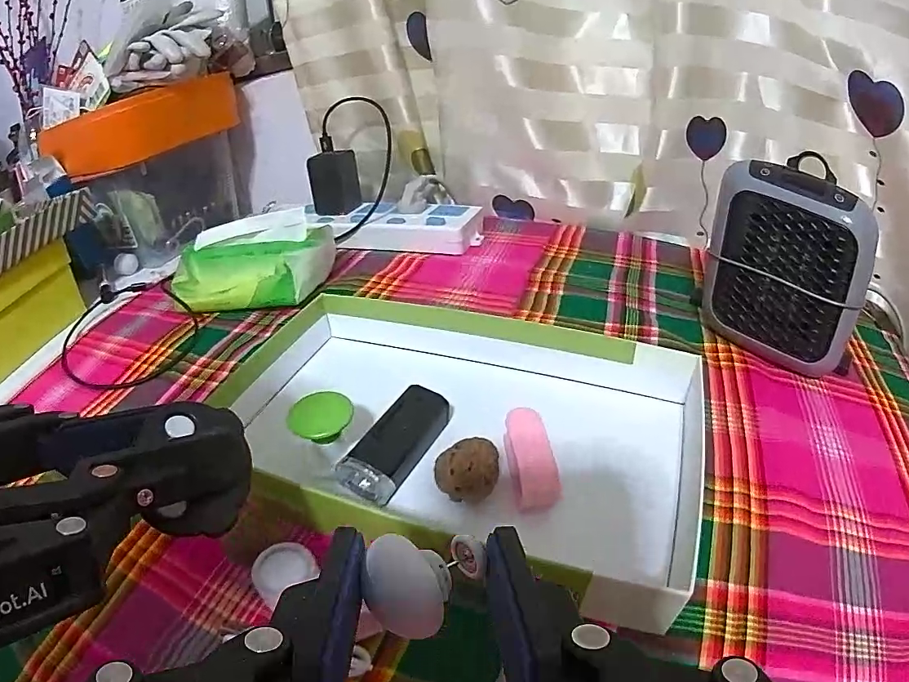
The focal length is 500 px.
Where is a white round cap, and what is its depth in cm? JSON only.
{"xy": [283, 570], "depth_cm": 19.1}
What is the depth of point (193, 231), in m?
0.570
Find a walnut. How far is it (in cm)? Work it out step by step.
Location: (467, 469)
Endpoints: (433, 470), (499, 470)
Apparent size = 499 - 433 = 66 px
Physical size ≈ 2.9 cm
Depth = focal length * physical size / apparent size = 500 * 2.9 / 66 = 22.0 cm
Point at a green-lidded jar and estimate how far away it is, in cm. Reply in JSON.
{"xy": [318, 413], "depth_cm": 24.3}
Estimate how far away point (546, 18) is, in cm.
34.6
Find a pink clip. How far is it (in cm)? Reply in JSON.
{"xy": [530, 469], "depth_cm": 21.4}
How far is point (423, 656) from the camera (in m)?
0.177
